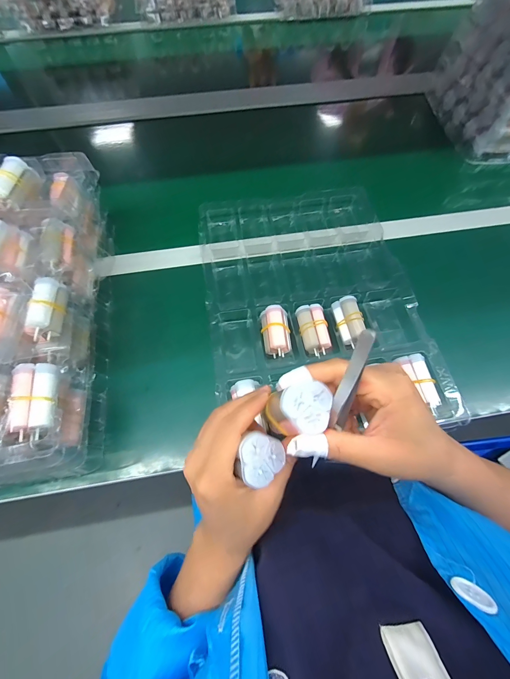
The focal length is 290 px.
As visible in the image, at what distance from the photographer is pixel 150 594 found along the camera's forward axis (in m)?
0.230

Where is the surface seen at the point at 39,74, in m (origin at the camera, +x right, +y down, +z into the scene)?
(-0.660, -0.810, 0.876)

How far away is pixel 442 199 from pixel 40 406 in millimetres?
817

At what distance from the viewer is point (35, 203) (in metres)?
0.367

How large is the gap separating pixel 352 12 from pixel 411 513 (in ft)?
4.141

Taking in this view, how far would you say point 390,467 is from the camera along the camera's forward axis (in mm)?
195

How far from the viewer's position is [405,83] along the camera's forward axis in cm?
73.8

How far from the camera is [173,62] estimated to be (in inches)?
35.59

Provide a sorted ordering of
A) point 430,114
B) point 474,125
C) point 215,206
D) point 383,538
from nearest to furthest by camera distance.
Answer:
point 383,538 < point 215,206 < point 474,125 < point 430,114

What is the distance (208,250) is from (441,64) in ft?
2.185

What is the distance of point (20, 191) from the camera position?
0.351 metres

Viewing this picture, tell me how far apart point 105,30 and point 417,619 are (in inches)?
52.87

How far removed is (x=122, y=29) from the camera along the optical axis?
0.827 m

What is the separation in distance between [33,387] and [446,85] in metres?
0.915

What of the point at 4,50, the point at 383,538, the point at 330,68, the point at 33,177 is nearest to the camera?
the point at 383,538

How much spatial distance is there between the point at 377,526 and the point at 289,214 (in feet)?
1.488

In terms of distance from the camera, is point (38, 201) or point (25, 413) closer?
point (25, 413)

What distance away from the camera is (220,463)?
19.9 centimetres

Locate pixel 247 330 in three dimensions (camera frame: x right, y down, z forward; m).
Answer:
(-0.011, -0.013, 0.408)

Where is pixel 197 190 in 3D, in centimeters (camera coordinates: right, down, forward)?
(-22.3, -57.5, 110.2)

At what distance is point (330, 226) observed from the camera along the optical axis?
0.485m

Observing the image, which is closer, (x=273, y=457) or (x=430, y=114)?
(x=273, y=457)

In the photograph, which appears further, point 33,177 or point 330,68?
point 330,68
